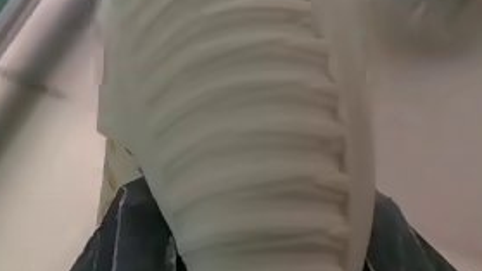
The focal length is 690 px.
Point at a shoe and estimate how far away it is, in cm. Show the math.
Pixel: (232, 88)
Edges: (148, 180), (372, 172)
Size in pixels = √((372 - 148)² + (180 - 172)²) = 224 px
True size ≈ 2.3 cm
Depth = focal length × true size / size in pixels = 690 × 2.3 / 224 = 7.1 cm
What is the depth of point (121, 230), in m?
0.07
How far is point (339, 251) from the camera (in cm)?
6.5
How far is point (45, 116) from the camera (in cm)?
51.7
